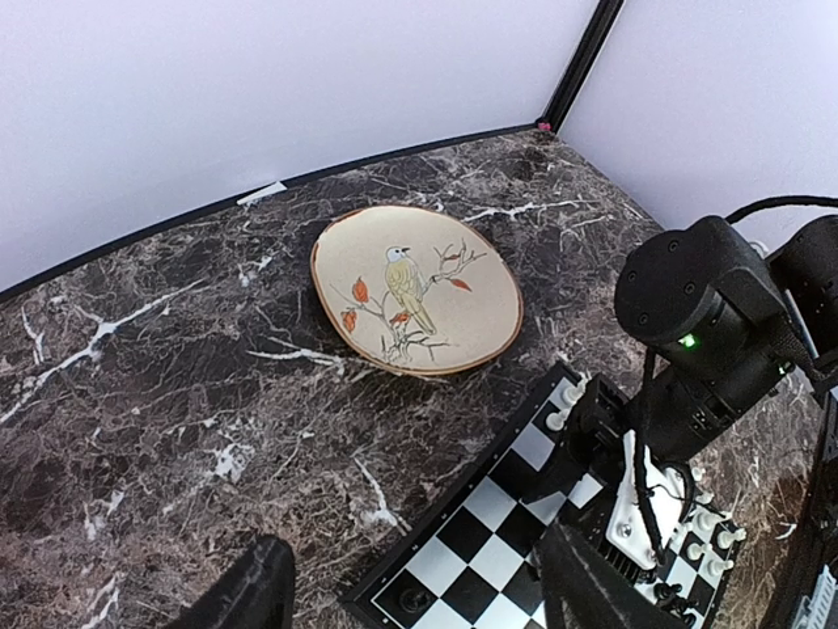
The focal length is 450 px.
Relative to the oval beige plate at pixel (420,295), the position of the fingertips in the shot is lower.
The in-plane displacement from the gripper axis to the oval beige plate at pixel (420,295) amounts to 1 centimetre to the right and 6 centimetres down.
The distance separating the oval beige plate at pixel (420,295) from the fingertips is 33 centimetres.
